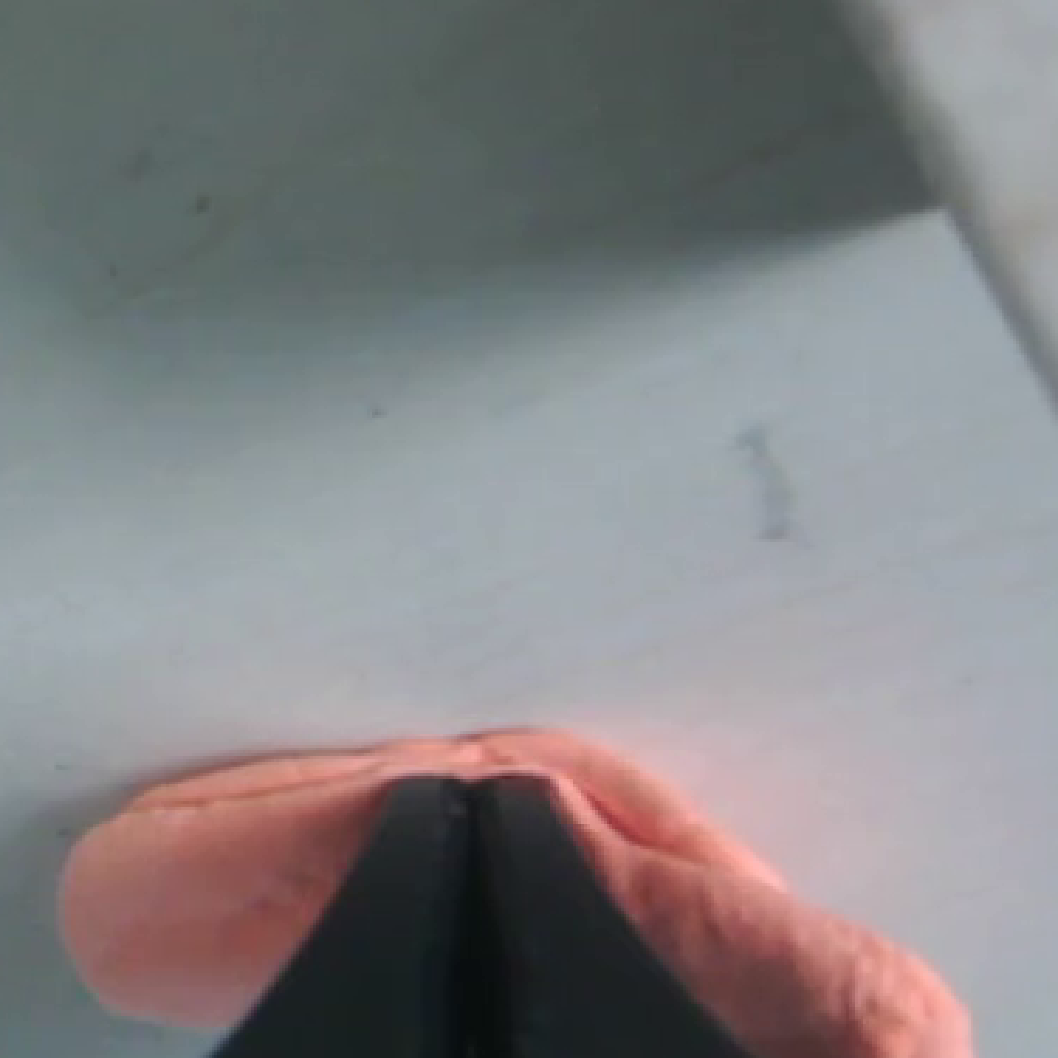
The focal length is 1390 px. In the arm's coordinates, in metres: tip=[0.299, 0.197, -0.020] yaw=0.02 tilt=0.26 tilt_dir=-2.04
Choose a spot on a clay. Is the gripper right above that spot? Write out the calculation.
Clay: at (193, 901)
Going straight down, the gripper lands at: (474, 887)
Error right in the picture ≈ -0.022 m
Error up in the picture ≈ 0.005 m
Picture right, in the arm's axes = (cos(yaw), sin(yaw)) = (cos(0.02), sin(0.02)) = (1.000, 0.020)
Picture up, in the arm's axes = (-sin(yaw), cos(yaw)) = (-0.020, 1.000)
Move = error right · picture right + error up · picture up = -0.022 · (1.000, 0.020) + 0.005 · (-0.020, 1.000) = (-0.022, 0.005) m
New position = tip + move = (0.299, 0.197) + (-0.022, 0.005) = (0.277, 0.202) m
Length of the move = √((-0.022)² + 0.005²) = 0.023 m
Lined up (within 0.02 m)? 0.023 ≥ 0.02, so no
